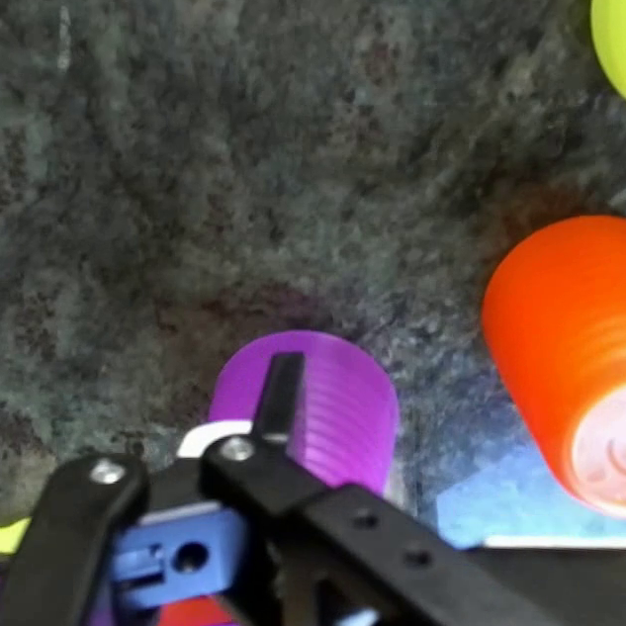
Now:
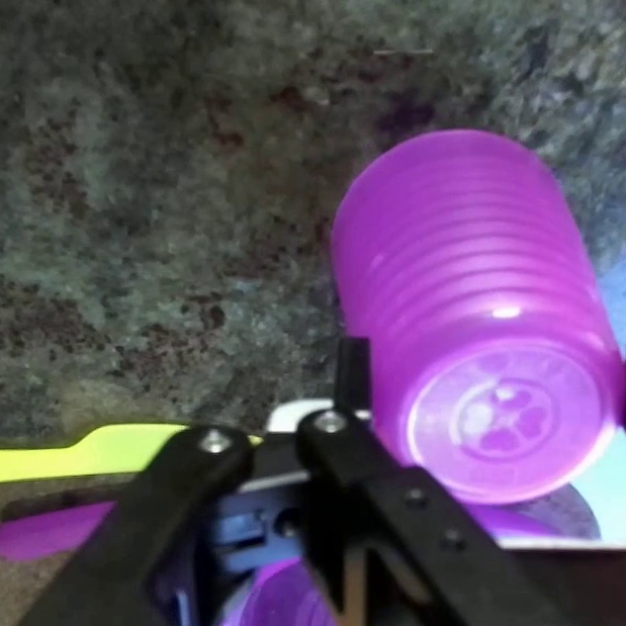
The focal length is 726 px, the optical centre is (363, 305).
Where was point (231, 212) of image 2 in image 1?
[161, 376]
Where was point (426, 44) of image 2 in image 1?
[318, 290]
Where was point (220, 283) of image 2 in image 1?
[144, 425]
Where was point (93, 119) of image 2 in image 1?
[70, 297]
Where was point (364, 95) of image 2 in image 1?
[270, 315]
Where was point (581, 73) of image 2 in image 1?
[430, 328]
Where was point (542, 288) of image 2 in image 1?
hidden
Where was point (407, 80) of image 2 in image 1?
[303, 311]
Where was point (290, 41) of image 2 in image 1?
[221, 272]
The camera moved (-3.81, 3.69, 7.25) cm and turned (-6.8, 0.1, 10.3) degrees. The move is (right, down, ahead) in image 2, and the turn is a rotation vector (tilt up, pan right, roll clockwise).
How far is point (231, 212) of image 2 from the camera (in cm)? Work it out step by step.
In image 1: (161, 376)
Lens distortion: small
Corrected for the turn = (161, 376) rotated by (6.8, -0.1, -10.3) degrees = (169, 325)
Disparity in y = 325 − 212 = 113 px
Pixels from centre = 325 − 305 = 20 px
Depth = (focal length × move down − pixels from centre × move ahead) / disparity = (726 × 3.69 − 20 × 7.25) / 113 = (2678.94 − 145) / 113 = 2533.94 / 113 = 22.4 cm
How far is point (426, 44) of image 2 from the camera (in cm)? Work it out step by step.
In image 1: (318, 290)
Lens distortion: small
Corrected for the turn = (318, 290) rotated by (6.8, -0.1, -10.3) degrees = (307, 212)
Disparity in y = 212 − 44 = 168 px
Pixels from centre = 212 − 305 = -93 px
Depth = (focal length × move down − pixels from centre × move ahead) / disparity = (726 × 3.69 − (-93) × 7.25) / 168 = (2678.94 − (-674.25)) / 168 = 3353.19 / 168 = 20.0 cm
